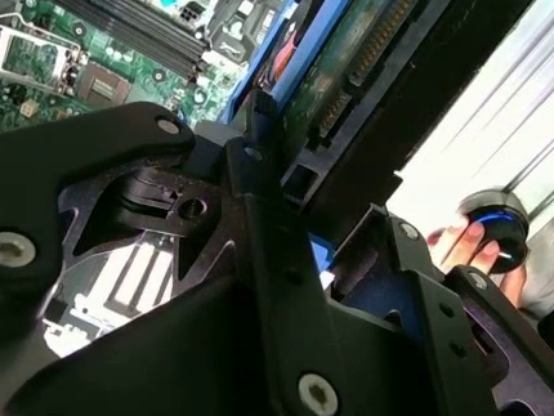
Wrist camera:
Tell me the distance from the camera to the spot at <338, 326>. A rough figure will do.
9 centimetres.
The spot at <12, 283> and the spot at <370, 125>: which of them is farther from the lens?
The spot at <370, 125>.
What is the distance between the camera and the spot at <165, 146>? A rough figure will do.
10 centimetres.
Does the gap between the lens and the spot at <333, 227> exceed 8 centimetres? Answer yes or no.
Yes.
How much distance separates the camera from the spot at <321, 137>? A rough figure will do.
13 centimetres.
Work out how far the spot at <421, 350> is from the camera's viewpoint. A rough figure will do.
9 centimetres.
